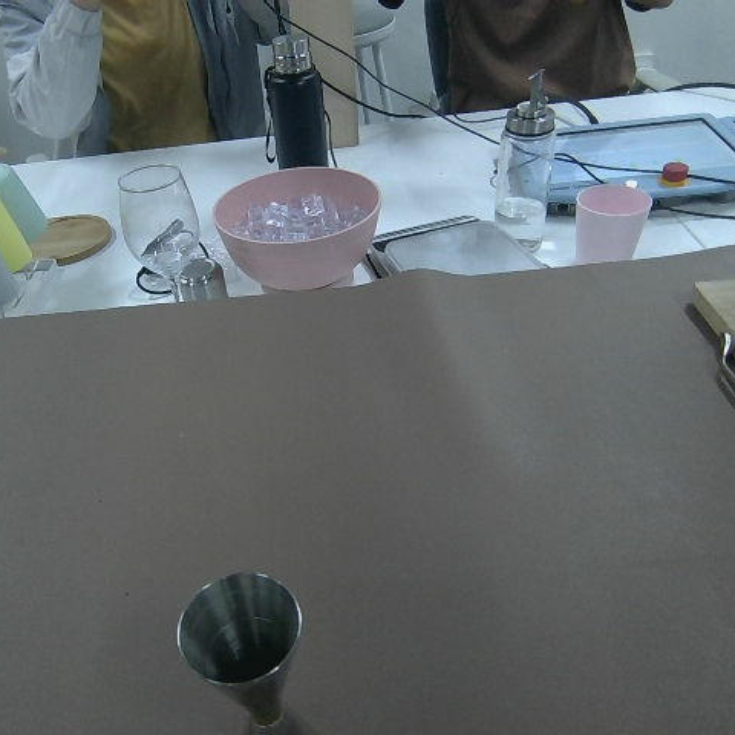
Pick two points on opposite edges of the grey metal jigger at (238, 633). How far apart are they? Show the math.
Real size ≈ 4.7 cm
Opposite edges: (238, 573), (240, 703)
Apparent size = √((240 - 238)² + (703 - 573)²) = 130 px
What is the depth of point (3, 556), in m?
0.46
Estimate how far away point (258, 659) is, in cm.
30.3
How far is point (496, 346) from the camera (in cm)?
56.1
